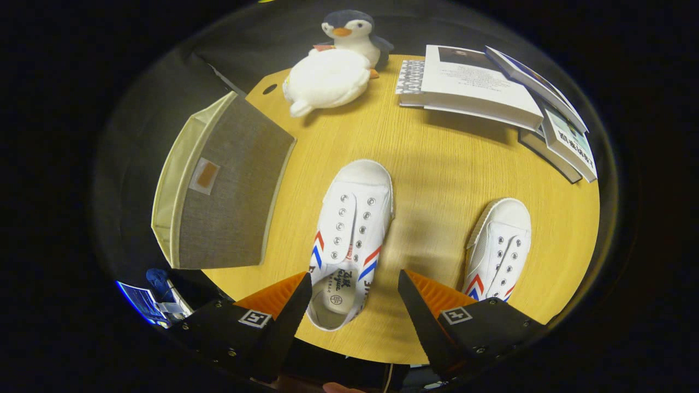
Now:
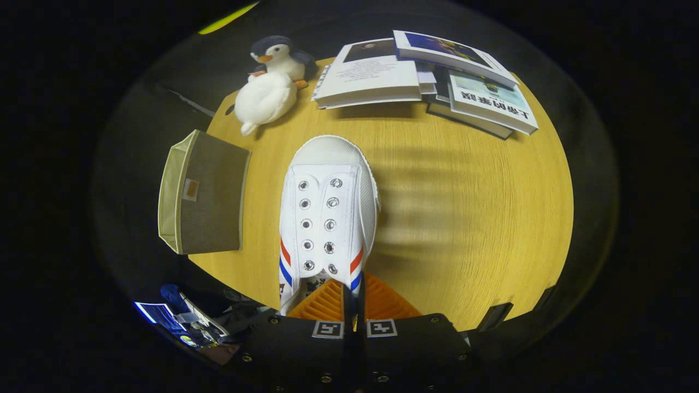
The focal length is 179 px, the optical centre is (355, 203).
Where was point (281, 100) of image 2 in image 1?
[357, 82]
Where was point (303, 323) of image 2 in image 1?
on the gripper
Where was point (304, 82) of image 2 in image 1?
[376, 72]
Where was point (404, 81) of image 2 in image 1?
[525, 105]
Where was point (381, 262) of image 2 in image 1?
hidden
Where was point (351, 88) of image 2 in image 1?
[469, 92]
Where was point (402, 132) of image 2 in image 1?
[499, 158]
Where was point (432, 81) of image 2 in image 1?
[541, 114]
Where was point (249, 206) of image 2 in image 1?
[283, 211]
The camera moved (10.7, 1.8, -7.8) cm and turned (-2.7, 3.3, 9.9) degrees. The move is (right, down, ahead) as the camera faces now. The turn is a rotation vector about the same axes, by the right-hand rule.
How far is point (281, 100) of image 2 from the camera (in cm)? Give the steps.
Same point in image 1: (357, 82)
Lens distortion: too large to triangulate
Depth ≈ 29.0 cm
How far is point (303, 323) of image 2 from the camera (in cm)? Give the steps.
Same point in image 1: it moves with the camera, so can't triangulate
Depth ≈ 6.3 cm
